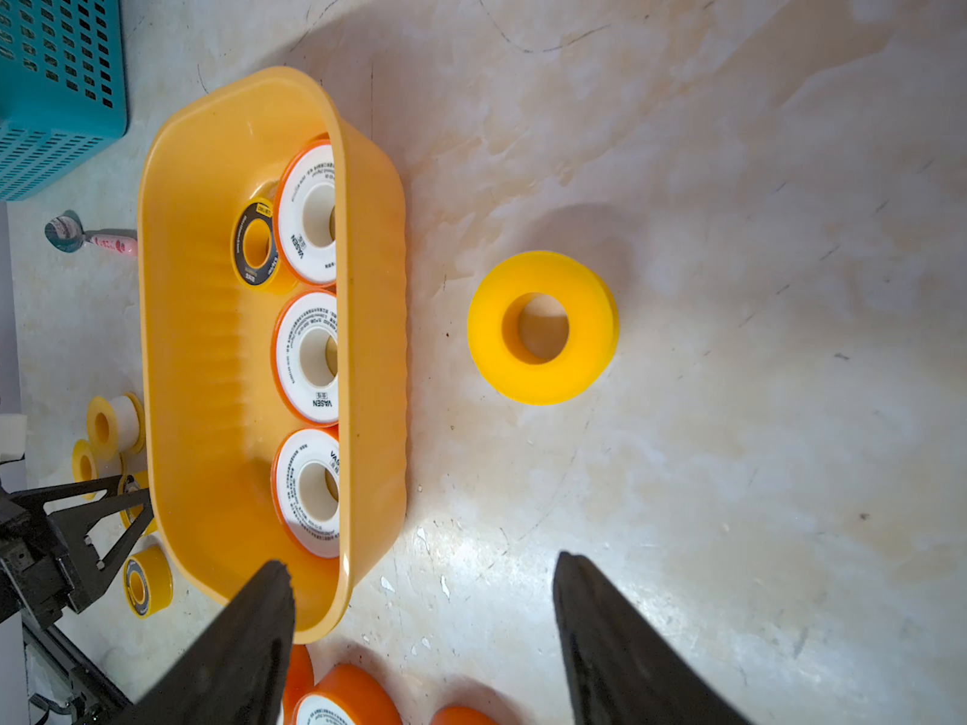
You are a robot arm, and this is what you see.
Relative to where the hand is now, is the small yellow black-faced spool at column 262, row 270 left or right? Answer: left
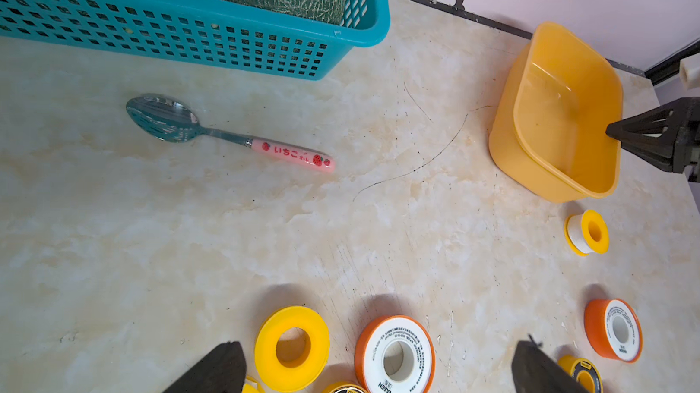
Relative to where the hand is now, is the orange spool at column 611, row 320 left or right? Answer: right
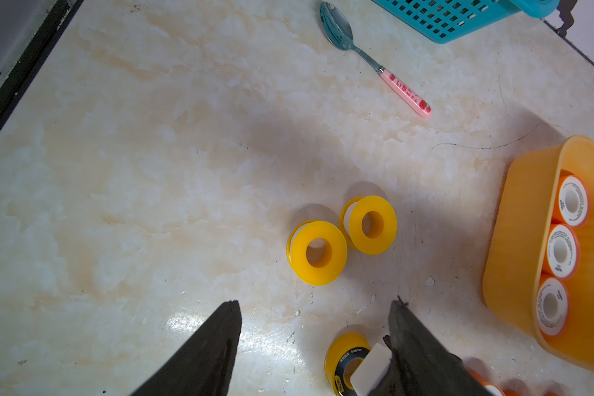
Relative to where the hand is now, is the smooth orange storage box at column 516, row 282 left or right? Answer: right
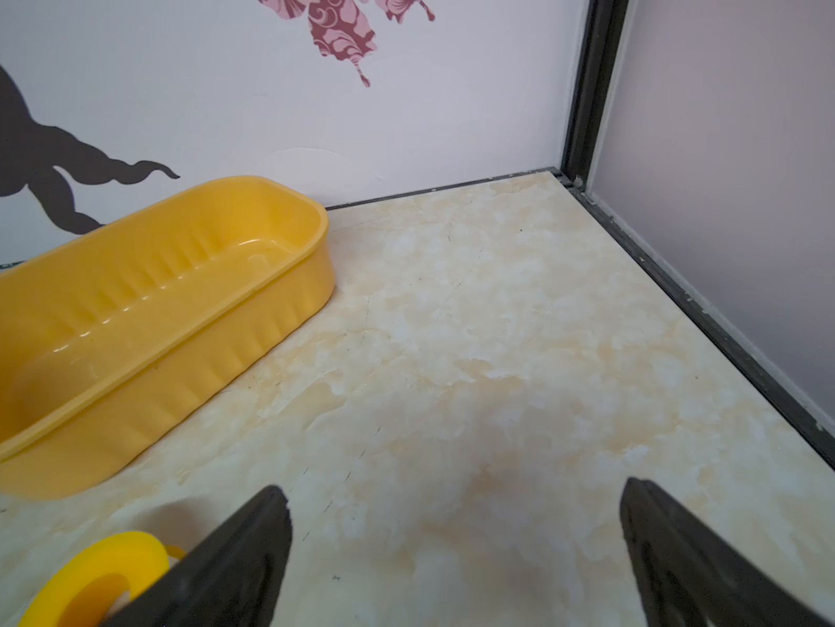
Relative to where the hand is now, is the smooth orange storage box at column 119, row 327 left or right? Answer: left
